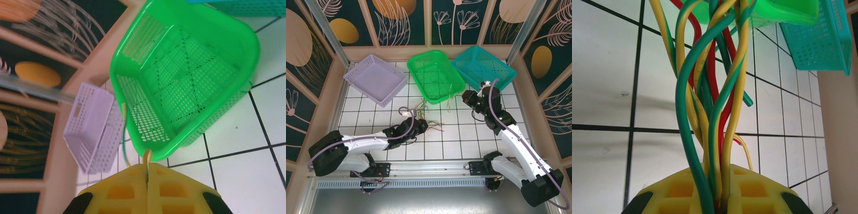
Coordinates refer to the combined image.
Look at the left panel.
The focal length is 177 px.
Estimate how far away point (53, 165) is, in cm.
76.9
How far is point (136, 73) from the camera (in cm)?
55.2
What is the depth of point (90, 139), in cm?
72.1
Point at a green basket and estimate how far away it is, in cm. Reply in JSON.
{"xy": [187, 71], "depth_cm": 41.4}
